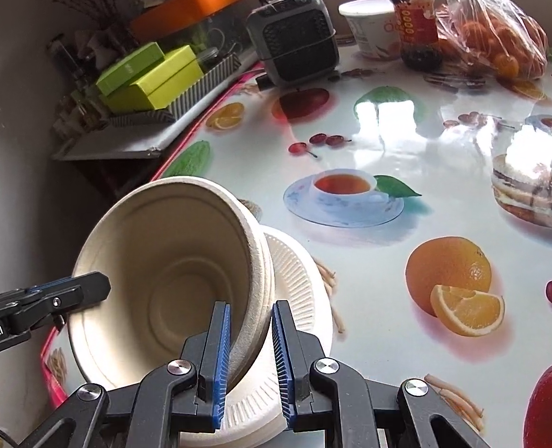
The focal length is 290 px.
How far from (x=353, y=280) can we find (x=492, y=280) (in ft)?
0.340

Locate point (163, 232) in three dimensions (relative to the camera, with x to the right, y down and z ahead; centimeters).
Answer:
(-7.2, 0.5, 17.9)

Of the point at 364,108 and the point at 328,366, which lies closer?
the point at 328,366

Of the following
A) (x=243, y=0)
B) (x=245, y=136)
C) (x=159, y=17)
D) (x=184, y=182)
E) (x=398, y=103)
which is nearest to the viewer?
(x=184, y=182)

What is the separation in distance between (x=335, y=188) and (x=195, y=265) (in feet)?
0.472

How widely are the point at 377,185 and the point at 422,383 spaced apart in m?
0.200

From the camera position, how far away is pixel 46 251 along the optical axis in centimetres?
87.0

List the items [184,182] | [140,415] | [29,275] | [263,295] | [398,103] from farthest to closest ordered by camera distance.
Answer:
1. [29,275]
2. [398,103]
3. [184,182]
4. [263,295]
5. [140,415]

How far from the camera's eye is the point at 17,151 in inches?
28.15

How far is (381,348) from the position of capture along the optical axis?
6.50 inches

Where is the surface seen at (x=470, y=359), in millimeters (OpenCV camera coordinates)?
(121, 80, 137)

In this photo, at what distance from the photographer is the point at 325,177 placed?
27.5 centimetres

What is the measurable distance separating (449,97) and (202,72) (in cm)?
49.7

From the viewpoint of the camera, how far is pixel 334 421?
6.0 centimetres

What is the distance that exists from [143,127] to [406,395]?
0.661m

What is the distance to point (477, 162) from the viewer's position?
0.728 feet

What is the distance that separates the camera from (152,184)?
0.544 feet

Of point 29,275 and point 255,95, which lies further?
point 29,275

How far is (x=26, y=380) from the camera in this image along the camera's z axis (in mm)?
687

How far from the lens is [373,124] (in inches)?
11.83

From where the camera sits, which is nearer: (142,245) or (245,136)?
(142,245)

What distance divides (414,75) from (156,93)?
0.459m

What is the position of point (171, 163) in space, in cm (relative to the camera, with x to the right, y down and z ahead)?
(-14.9, -8.8, 39.8)
